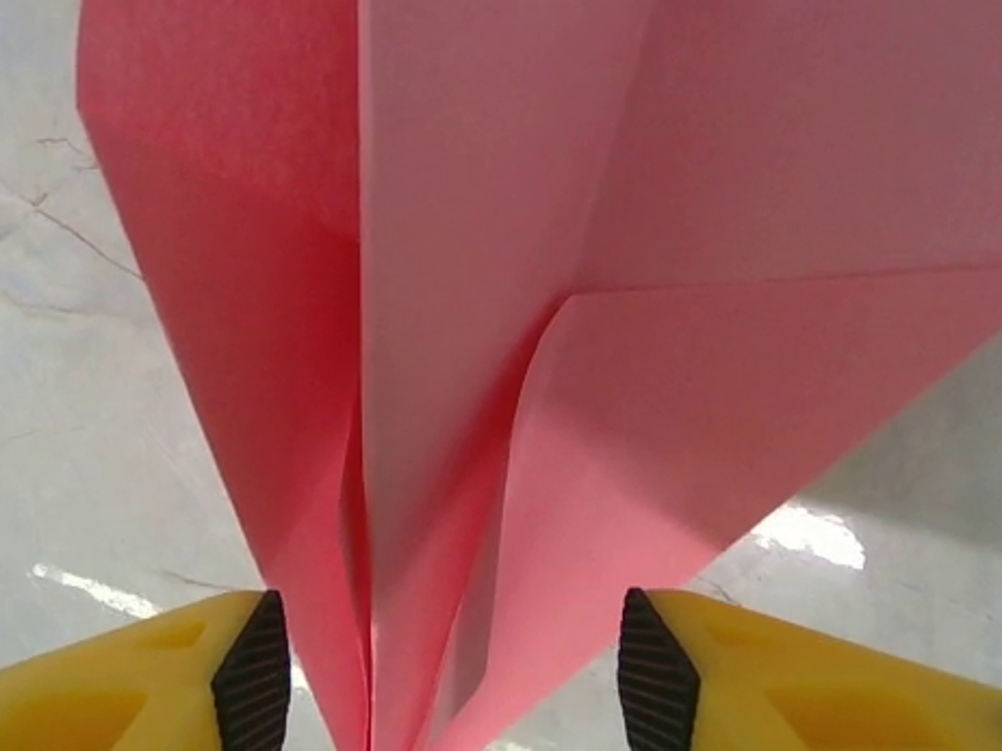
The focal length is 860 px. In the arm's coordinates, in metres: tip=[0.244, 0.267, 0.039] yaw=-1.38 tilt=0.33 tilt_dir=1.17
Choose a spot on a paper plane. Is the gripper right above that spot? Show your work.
Paper plane: at (623, 157)
Where the gripper would land: (495, 535)
Offset right in the image ≈ 0.015 m
Offset up in the image ≈ 0.049 m
Image right, in the arm's axes = (cos(yaw), sin(yaw)) = (cos(-1.38), sin(-1.38)) = (0.190, -0.982)
Image up, in the arm's axes = (-sin(yaw), cos(yaw)) = (0.982, 0.190)
Move = offset right × image right + offset up × image up = 0.015 × (0.190, -0.982) + 0.049 × (0.982, 0.190) = (0.051, -0.005) m
Goal = tip + move = (0.244, 0.267) + (0.051, -0.005) = (0.295, 0.262) m
Distance to move = √(0.051² + (-0.005)²) = 0.051 m
Lined up (within 0.02 m)? 0.051 ≥ 0.02, so no
